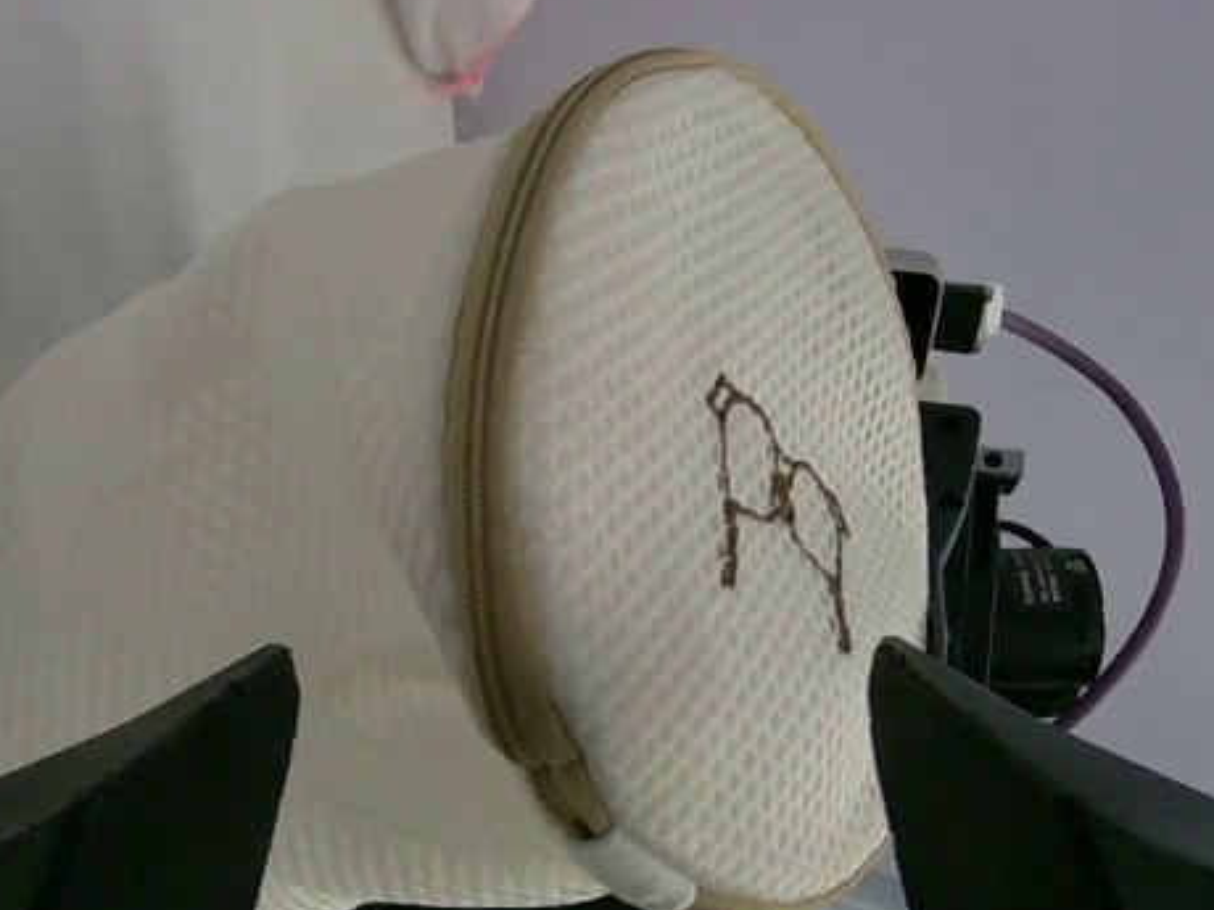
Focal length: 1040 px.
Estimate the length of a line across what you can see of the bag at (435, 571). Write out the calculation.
Actual size ~ 13.4 cm
Endpoints: (435, 154), (435, 903)
Size in pixels = 903 - 154 = 749 px
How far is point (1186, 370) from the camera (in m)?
0.720
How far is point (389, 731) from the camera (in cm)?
17.8
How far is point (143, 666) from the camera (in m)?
0.183
